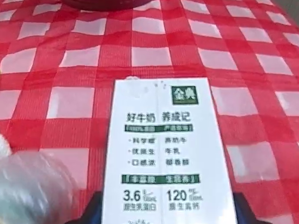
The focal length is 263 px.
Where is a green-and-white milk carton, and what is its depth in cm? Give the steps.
Position in the image: (170, 182)
Edges: (102, 212), (234, 209)
Size in pixels = sqrt((234 - 102)^2 + (212 - 209)^2) = 132 px
Actual size: about 5.6 cm
Distance from the camera = focal length * actual size / size in pixels = 263 * 5.6 / 132 = 11.2 cm
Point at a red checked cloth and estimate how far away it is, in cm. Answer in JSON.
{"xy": [217, 44], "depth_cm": 25.7}
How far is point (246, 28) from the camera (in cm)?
28.9
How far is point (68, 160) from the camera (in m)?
0.16
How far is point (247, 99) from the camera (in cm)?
21.2
